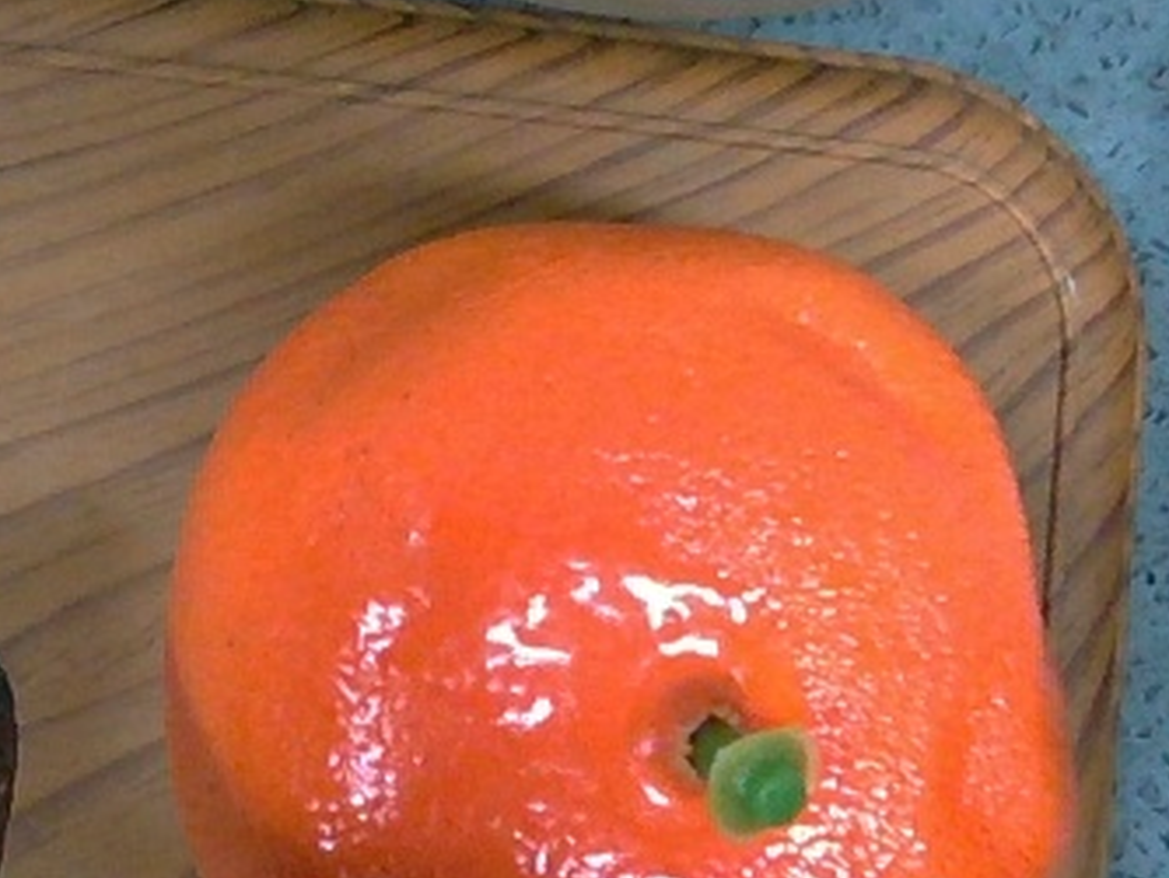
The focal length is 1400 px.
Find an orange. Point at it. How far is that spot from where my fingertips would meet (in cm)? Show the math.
Where the fingertips would meet: pixel (597, 708), depth ≈ 10.2 cm
Orange: pixel (586, 505), depth ≈ 9.2 cm
Ahead = object depth − fingertip depth = 9.2 − 10.2 = -1.0 cm
Right of the fingertips ≈ -0.2 cm
Down from the fingertips ≈ -1.5 cm
Straight-line distance = √(ahead² + right² + down²) = √((-1.0)² + (-0.2)² + (-1.5)²) = 1.8 cm
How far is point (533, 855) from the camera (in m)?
0.089
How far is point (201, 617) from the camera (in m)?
0.101
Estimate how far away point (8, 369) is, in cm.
14.5
